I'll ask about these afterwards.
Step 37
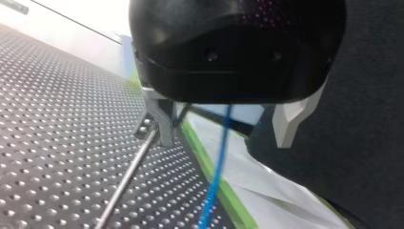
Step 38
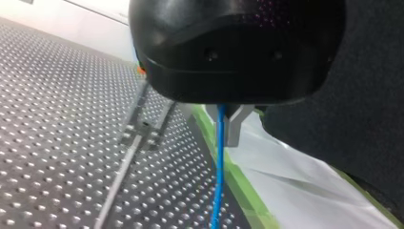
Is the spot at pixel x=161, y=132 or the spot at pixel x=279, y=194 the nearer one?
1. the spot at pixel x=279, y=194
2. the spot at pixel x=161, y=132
2
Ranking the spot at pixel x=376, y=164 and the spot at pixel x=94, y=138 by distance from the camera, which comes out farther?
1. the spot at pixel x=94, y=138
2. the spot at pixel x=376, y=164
2
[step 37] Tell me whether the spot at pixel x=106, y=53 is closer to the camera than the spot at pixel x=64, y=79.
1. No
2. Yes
1
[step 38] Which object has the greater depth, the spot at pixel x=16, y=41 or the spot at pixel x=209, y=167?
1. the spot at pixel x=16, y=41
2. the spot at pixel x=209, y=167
1
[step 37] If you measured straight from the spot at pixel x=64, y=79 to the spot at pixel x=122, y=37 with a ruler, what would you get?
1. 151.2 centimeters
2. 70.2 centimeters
2
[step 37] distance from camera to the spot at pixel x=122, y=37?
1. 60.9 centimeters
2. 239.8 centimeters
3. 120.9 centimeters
3
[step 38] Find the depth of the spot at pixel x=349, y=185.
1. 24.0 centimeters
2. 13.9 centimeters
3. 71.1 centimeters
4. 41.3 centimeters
3
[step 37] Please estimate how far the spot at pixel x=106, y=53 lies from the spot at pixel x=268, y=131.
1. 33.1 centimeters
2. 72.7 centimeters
2
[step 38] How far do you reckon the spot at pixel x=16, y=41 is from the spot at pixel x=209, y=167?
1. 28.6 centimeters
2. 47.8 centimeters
2
